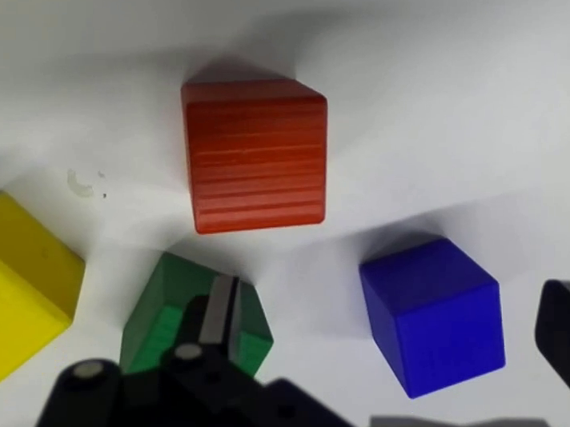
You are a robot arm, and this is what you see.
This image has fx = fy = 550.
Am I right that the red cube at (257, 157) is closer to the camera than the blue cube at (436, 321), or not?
yes
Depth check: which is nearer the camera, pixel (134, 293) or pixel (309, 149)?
pixel (309, 149)
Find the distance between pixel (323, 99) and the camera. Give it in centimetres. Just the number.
19.4
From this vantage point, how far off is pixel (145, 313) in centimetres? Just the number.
23.1
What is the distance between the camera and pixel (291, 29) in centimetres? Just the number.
23.0
